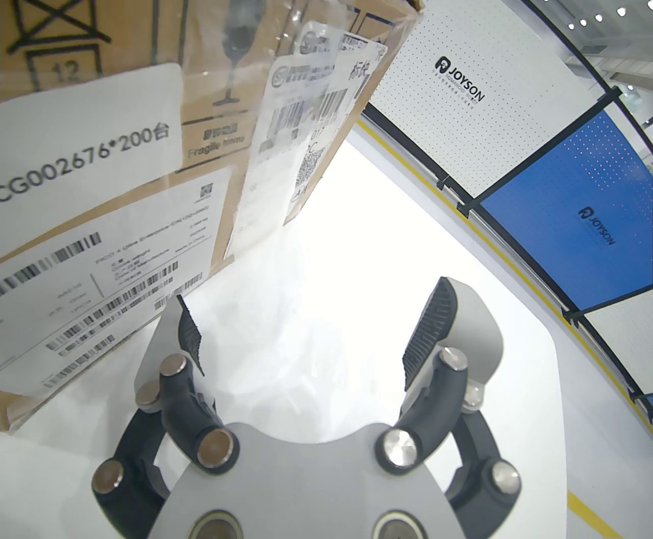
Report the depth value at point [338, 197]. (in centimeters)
Roughly 27.4 centimeters from the viewpoint.
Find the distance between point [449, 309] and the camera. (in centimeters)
I'd estimate 8.6 centimeters.
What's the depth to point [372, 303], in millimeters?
Maybe 229 millimeters.
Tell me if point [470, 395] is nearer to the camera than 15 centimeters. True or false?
true
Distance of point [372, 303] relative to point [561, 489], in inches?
Just about 11.6 inches.
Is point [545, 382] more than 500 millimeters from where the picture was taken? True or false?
false
